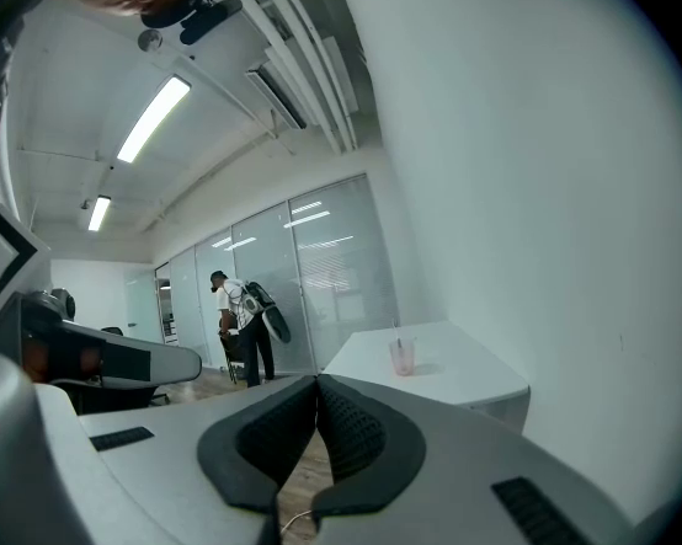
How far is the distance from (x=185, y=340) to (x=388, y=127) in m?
4.745

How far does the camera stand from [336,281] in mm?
2203

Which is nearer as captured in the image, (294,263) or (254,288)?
(254,288)

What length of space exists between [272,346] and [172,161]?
11.199 feet

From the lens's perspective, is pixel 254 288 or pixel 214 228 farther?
pixel 214 228

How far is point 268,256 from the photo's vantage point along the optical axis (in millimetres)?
2464

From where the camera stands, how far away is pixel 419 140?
2.794 ft

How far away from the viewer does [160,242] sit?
330.5 cm

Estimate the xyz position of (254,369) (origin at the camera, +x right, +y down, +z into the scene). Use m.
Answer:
(-0.911, 1.042, 1.696)

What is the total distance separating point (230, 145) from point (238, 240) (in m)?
1.492

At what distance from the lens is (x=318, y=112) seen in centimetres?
156.0

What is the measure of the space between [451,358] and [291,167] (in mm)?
2828

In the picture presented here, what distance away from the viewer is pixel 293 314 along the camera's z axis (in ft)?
7.613

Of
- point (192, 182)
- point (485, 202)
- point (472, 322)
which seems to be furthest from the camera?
point (192, 182)

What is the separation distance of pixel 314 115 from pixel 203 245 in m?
2.801

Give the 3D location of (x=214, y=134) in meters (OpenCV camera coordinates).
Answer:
(-1.797, -2.094, 2.031)

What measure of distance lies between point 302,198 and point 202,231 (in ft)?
6.849

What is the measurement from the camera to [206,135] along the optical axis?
1.975m

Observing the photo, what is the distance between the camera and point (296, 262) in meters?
2.352

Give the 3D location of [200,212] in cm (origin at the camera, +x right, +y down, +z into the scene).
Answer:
(-268.9, -121.5, 292.5)

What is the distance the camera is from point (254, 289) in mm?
1964

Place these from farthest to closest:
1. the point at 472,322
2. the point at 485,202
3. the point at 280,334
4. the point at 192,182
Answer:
1. the point at 192,182
2. the point at 280,334
3. the point at 472,322
4. the point at 485,202
